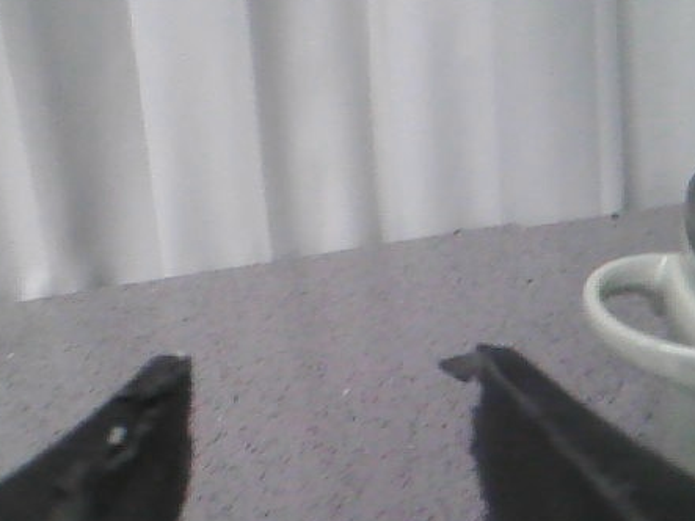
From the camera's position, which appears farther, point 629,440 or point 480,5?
point 480,5

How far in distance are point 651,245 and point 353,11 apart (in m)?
0.285

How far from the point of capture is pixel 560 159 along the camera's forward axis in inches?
24.48

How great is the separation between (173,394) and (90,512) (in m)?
0.031

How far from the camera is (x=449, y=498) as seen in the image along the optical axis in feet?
1.221

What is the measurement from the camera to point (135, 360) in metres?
0.534

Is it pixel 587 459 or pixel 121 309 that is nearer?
pixel 587 459

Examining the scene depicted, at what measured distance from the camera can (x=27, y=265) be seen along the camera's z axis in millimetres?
637

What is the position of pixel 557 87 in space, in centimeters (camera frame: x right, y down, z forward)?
(16.2, -13.4, 59.6)

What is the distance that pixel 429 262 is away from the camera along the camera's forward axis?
611mm

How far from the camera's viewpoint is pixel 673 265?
0.949 feet

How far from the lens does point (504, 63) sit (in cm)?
58.9

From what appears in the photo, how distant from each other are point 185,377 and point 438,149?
529mm

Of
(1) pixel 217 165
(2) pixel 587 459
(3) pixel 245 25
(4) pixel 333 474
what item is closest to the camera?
(2) pixel 587 459

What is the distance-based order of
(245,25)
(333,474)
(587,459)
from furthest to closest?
(245,25) → (333,474) → (587,459)

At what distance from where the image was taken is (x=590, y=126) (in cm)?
60.9

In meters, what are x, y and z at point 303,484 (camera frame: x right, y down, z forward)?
(-0.022, 0.112, 0.395)

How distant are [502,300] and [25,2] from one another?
1.319 feet

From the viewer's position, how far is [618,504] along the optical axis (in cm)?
7.3

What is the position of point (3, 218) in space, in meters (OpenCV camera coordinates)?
(-0.277, -0.034, 0.620)

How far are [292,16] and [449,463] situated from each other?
352 mm

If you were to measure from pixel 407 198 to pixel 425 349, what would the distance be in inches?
6.99

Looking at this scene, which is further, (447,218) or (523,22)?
(447,218)
